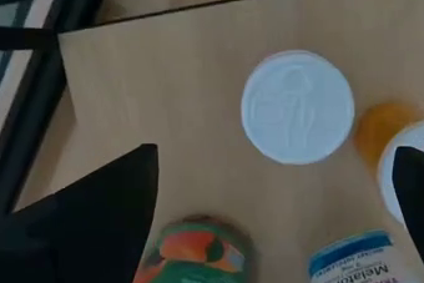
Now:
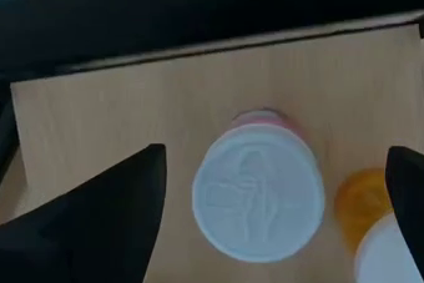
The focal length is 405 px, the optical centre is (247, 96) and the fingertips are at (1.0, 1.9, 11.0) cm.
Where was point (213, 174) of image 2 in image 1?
[259, 90]
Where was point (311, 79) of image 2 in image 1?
[333, 21]
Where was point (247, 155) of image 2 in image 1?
[289, 73]
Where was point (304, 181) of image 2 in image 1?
[338, 93]
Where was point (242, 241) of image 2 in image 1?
[284, 146]
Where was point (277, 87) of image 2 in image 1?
[302, 30]
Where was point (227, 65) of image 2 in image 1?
[256, 12]
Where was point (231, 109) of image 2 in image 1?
[261, 50]
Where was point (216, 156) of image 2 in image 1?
[262, 76]
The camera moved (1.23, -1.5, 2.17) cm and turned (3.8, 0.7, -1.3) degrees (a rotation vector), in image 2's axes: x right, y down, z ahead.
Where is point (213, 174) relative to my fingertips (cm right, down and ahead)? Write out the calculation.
Match in image 1: (259, 90)
Lens distortion: small
With the camera's turn undone = (259, 90) rotated by (-3.8, -0.7, 1.3) degrees = (254, 117)
Disparity in y = 117 − 174 = -57 px
Pixels from centre = 117 − 96 = 21 px
Depth = (focal length × move down − pixels from centre × move ahead) ÷ disparity = (405 × (-1.5) − 21 × 2.17) ÷ (-57) = (-607.5 − 45.57) ÷ (-57) = -653.07 ÷ (-57) = 11.5 cm
Right of the camera = (x − centre x) × depth ÷ focal length = (213 − 247) × 11.5 ÷ 405 = -1.0 cm
Down from the camera = (y − centre y) × depth ÷ focal length = (174 − 96) × 11.5 ÷ 405 = 2.2 cm
Offset = (right, down, depth) − fingertips = (-1.0, 2.2, 11.5) − (1.0, 1.9, 11.0) = (-2.0, 0.3, 0.5) cm
Would the fingertips close on that exact spot? yes
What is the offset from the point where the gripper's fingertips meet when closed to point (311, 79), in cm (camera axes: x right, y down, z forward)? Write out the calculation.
Match in image 1: (333, 21)
Lens distortion: small
With the camera's turn undone = (333, 21) rotated by (-3.8, -0.7, 1.3) degrees = (328, 51)
Disparity in y = 51 − 79 = -28 px
Pixels from centre = 51 − 96 = -45 px
Depth = (focal length × move down − pixels from centre × move ahead) ÷ disparity = (405 × (-1.5) − (-45) × 2.17) ÷ (-28) = (-607.5 − (-97.65)) ÷ (-28) = -509.85 ÷ (-28) = 18.2 cm
Right of the camera = (x − centre x) × depth ÷ focal length = (311 − 247) × 18.2 ÷ 405 = 2.9 cm
Down from the camera = (y − centre y) × depth ÷ focal length = (79 − 96) × 18.2 ÷ 405 = -0.8 cm
Offset = (right, down, depth) − fingertips = (2.9, -0.8, 18.2) − (1.0, 1.9, 11.0) = (1.9, -2.7, 7.2) cm
Would the fingertips close on that exact spot? no
